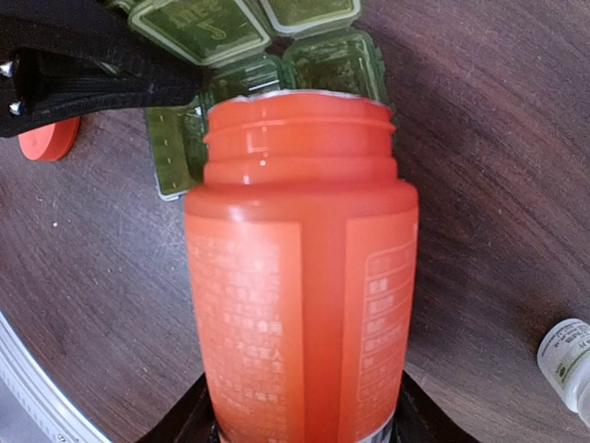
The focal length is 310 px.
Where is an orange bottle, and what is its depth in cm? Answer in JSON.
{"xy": [301, 217], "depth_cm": 5.2}
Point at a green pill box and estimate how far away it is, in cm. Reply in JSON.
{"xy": [209, 32], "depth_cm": 7.7}
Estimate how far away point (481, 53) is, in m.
0.095
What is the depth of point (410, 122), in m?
0.106
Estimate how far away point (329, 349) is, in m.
0.056
